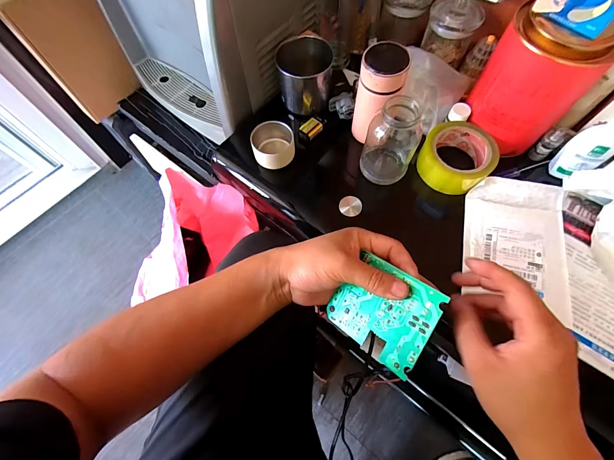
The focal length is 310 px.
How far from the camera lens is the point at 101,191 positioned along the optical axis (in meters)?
0.962

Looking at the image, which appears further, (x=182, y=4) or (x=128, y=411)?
(x=182, y=4)

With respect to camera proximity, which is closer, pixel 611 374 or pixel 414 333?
pixel 414 333

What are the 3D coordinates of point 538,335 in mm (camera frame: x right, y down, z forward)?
(171, 78, 228)

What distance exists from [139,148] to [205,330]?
65.5cm

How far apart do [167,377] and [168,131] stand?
1.697 feet

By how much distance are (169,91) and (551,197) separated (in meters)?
0.675

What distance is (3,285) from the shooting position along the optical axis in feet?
2.790

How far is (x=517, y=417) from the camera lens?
0.231 m

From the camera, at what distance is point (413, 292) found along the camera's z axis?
27.7cm

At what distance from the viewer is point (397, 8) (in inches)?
19.74

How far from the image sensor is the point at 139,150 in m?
0.783

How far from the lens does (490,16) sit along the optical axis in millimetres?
459

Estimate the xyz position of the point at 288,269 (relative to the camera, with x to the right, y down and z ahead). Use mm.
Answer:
(-17, 38, 297)

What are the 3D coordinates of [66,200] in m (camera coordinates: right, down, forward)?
(-0.736, -0.091, 0.943)

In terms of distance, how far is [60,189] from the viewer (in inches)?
36.66

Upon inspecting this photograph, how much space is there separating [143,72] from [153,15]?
4.86 inches

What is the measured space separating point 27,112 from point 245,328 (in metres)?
0.844

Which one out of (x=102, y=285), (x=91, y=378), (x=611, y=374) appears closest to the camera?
(x=91, y=378)

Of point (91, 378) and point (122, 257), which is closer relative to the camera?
point (91, 378)

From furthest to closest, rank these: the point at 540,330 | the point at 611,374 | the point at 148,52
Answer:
the point at 148,52
the point at 611,374
the point at 540,330

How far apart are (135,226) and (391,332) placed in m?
0.857

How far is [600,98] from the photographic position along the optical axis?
1.421 ft
